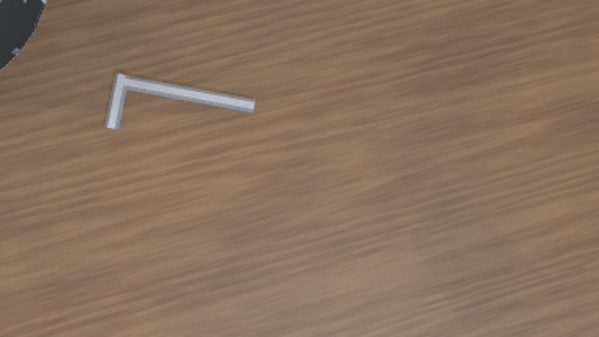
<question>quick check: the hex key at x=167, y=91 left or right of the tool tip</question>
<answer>left</answer>
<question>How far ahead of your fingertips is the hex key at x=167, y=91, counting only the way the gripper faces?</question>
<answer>124 mm in the pointing direction.</answer>
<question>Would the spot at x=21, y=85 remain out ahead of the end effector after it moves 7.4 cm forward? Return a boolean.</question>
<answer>true</answer>
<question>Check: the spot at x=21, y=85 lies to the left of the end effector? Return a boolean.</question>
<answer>true</answer>
